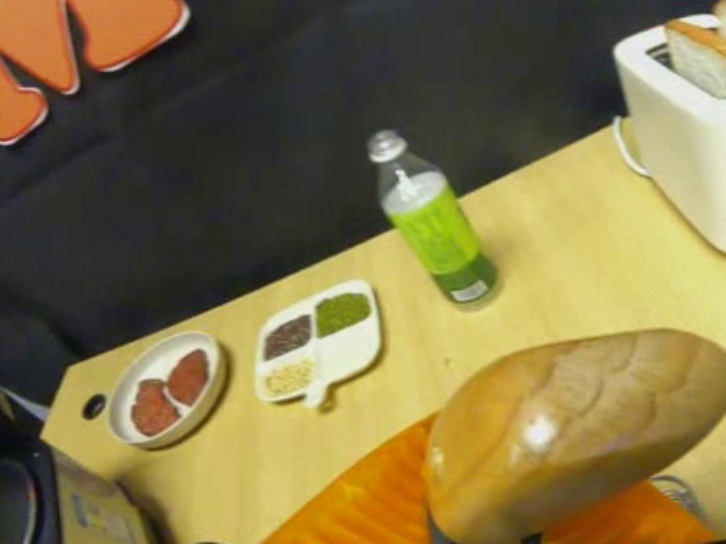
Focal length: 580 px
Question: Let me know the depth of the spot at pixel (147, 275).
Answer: 0.827 meters.

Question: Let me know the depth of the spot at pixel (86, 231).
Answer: 0.773 meters.

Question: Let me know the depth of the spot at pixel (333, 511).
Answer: 0.106 meters.

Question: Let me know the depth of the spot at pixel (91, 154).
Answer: 0.688 meters.

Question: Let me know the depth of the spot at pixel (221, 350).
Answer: 0.698 meters.

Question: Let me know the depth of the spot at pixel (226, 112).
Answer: 0.654 meters.

